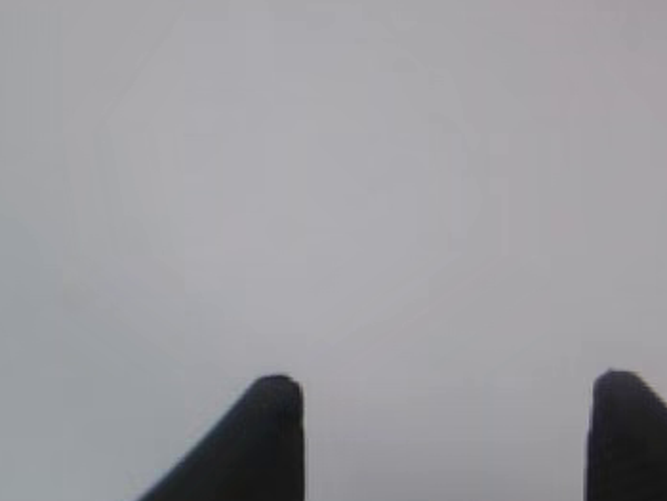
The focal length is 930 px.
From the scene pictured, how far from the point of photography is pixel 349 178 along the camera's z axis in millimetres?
351

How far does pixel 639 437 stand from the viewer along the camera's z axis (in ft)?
0.319

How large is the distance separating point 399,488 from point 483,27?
175mm

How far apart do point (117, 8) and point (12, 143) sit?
64 millimetres

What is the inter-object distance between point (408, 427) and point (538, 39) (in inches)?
6.10

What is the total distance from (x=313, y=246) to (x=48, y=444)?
0.113m

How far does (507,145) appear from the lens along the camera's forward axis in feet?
1.145

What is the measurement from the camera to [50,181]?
0.357 meters

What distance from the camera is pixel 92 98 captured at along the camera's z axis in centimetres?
36.1

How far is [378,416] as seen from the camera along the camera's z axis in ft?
1.108

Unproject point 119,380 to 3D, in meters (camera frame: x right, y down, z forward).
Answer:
(-0.075, 0.045, 0.345)

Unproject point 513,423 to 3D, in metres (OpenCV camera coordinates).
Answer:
(0.064, 0.062, 0.335)

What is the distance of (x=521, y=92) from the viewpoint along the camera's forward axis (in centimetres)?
35.2

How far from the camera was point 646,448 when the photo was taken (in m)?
0.095

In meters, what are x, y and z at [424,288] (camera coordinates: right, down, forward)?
(0.033, 0.014, 0.343)

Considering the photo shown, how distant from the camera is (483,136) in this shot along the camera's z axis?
13.78 inches

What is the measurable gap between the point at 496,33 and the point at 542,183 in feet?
0.204
